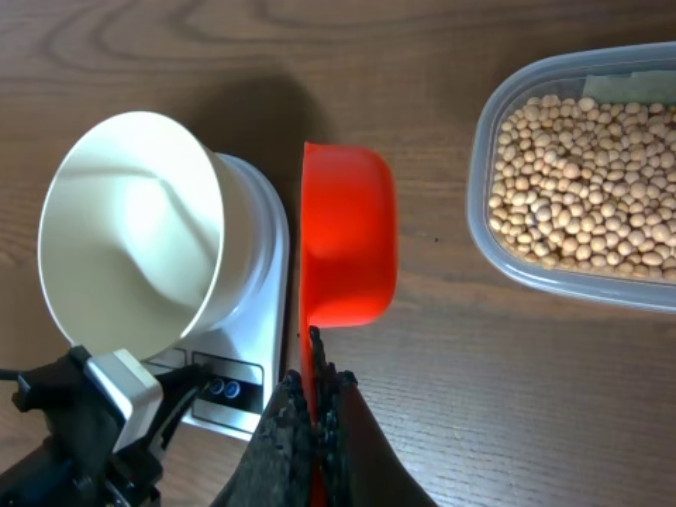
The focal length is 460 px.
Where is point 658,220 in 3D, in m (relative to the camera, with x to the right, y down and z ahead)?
(0.151, -0.016, 0.227)

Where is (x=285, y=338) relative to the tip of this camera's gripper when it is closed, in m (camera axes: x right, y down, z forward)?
(-0.034, 0.032, 0.258)

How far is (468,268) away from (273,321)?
0.141 metres

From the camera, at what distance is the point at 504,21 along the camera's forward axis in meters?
0.314

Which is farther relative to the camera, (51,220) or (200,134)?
(200,134)

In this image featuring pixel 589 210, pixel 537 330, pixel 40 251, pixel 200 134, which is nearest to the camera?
pixel 589 210

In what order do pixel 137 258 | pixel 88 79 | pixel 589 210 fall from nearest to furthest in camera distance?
pixel 589 210 → pixel 137 258 → pixel 88 79

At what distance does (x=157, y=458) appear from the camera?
0.941ft

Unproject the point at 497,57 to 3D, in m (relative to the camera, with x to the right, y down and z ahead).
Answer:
(0.107, -0.132, 0.314)

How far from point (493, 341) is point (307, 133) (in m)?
0.204

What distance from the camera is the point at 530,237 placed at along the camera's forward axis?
0.776 feet

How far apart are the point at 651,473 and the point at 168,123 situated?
0.349 m

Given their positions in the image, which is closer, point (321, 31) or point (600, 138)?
point (600, 138)

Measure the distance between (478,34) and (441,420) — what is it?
263 millimetres

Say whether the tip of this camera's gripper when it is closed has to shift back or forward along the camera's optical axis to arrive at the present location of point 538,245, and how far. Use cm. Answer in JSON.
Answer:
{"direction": "forward", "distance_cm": 14.0}

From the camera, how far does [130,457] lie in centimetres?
26.0

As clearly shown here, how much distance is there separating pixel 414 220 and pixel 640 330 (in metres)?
0.146

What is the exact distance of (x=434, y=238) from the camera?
32.0cm

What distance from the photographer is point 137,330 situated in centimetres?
32.1

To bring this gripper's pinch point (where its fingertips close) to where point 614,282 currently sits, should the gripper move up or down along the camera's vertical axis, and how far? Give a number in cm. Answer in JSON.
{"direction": "up", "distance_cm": 2.1}

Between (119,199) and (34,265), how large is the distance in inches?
7.71

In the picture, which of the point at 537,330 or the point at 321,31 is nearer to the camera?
the point at 537,330

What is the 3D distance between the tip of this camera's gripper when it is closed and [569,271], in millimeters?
182

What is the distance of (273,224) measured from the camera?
13.30 inches

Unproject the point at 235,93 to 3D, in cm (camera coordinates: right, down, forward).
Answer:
(-8.8, -13.8, 38.7)

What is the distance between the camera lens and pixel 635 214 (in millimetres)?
229

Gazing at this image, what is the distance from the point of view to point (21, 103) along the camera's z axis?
1.633 ft
